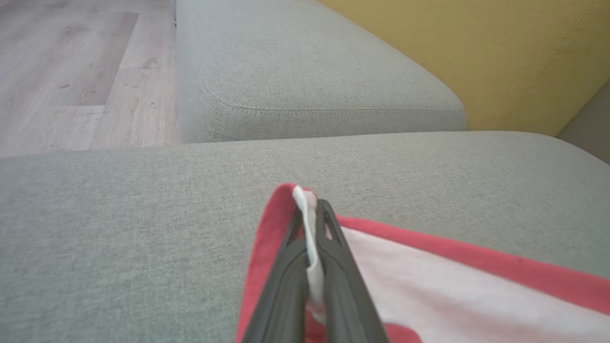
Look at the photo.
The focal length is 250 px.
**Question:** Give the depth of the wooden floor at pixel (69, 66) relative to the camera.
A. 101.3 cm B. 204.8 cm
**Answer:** A.

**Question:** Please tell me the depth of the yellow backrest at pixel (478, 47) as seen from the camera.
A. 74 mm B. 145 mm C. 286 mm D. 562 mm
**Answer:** D.

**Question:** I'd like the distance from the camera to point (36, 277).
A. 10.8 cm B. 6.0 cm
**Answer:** A.

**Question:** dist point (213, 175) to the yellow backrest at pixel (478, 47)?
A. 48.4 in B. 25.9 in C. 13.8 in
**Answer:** B.

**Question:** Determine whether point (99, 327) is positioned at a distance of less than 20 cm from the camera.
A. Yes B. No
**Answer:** A.

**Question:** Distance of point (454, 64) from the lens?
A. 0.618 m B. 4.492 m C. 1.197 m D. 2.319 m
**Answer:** A.

